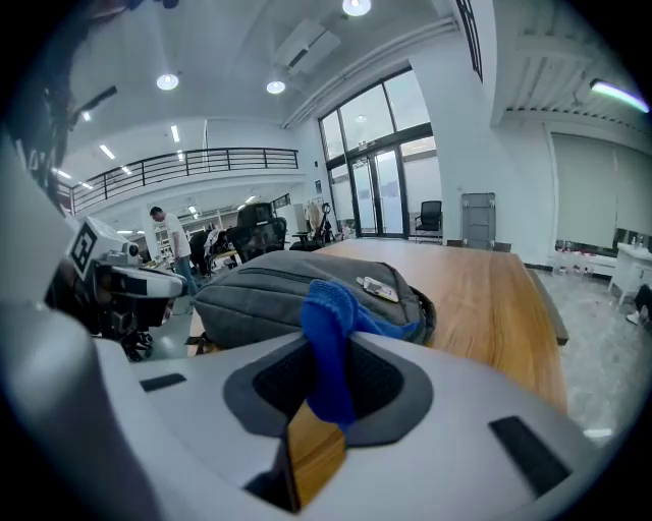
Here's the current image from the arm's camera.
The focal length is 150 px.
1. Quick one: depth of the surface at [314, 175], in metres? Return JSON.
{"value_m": 5.23}
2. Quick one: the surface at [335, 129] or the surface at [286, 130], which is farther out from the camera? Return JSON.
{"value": "surface at [286, 130]"}
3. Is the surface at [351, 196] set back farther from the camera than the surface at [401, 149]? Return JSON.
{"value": true}
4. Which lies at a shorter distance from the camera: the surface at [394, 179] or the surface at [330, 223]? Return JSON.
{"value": "surface at [394, 179]"}
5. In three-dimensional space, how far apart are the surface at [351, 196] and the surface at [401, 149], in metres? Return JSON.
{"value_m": 2.03}
